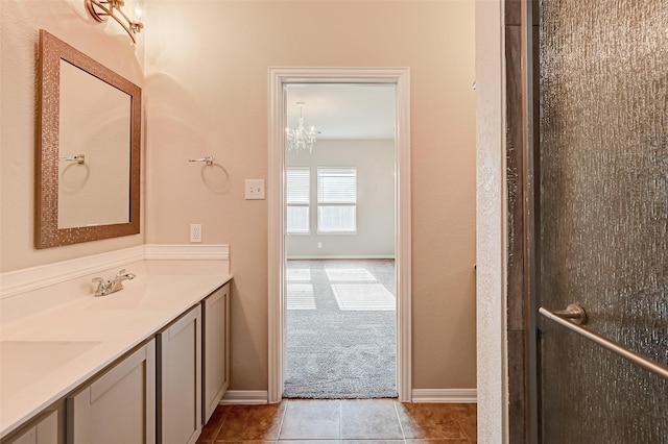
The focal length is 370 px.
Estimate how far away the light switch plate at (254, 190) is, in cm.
233.4
